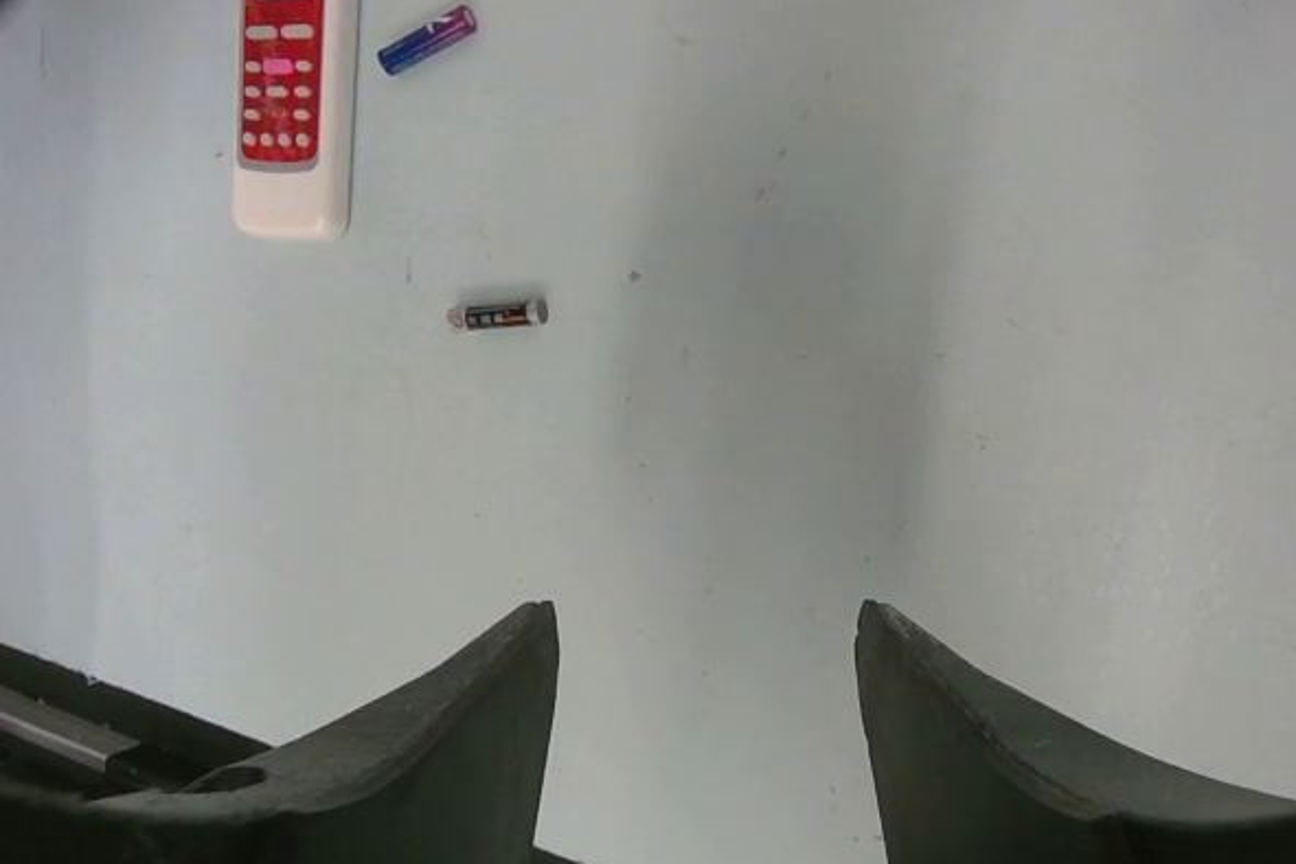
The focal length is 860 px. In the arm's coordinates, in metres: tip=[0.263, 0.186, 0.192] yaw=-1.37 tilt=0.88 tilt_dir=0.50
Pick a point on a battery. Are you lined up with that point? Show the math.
Battery: at (455, 25)
Spot straight below the gripper: (872, 544)
Offset right in the picture ≈ -0.161 m
Offset up in the picture ≈ 0.204 m
Picture right, in the arm's axes = (cos(yaw), sin(yaw)) = (cos(-1.37), sin(-1.37)) = (0.199, -0.980)
Picture up, in the arm's axes = (-sin(yaw), cos(yaw)) = (0.980, 0.199)
Move = offset right * picture right + offset up * picture up = -0.161 * (0.199, -0.980) + 0.204 * (0.980, 0.199) = (0.168, 0.198) m
Target = tip + move = (0.263, 0.186) + (0.168, 0.198) = (0.431, 0.384) m
Length of the move = sqrt(0.168^2 + 0.198^2) = 0.260 m
Lined up (within 0.02 m)? 0.260 >= 0.02, so no
